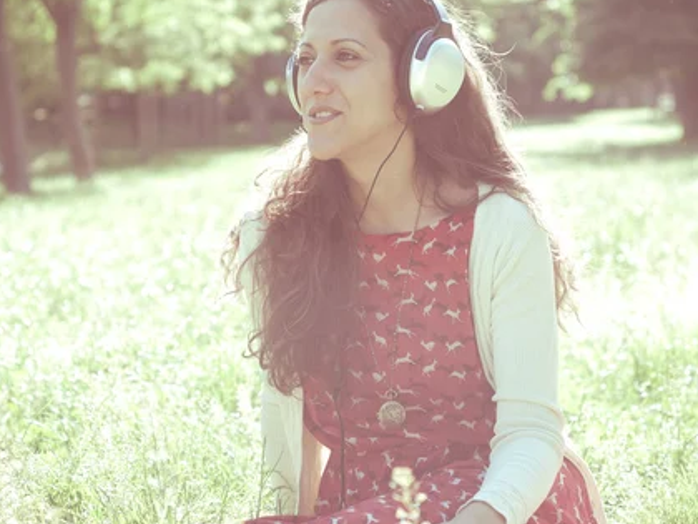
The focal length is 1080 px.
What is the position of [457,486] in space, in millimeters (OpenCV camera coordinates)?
(300, 619, 2968)

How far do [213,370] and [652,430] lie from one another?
216 cm

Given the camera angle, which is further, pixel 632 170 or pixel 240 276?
pixel 632 170

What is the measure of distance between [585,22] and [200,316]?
2361 cm

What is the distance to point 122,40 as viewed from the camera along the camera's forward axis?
28.6 metres

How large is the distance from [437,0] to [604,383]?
112 inches

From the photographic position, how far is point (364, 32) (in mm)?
3270

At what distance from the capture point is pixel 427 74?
10.3 ft

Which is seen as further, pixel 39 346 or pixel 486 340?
pixel 39 346

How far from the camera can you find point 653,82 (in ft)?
99.6

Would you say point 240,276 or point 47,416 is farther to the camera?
point 47,416

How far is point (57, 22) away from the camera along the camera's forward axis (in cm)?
2353

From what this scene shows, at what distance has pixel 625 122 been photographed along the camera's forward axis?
2223 inches

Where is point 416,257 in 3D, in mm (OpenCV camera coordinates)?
(207, -15, 3329)

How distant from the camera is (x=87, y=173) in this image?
2489 cm

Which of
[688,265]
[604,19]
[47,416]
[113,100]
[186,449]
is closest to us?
[186,449]

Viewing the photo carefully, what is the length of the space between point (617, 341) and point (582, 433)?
1.60 m

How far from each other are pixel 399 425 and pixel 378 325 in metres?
0.32

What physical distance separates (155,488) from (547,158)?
932 inches

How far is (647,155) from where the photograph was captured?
82.2 ft

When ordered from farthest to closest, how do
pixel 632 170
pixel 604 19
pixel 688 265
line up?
pixel 604 19 > pixel 632 170 > pixel 688 265

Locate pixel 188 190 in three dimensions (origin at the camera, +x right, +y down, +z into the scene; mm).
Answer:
(-2867, -1277, 19336)

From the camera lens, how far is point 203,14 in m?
30.2
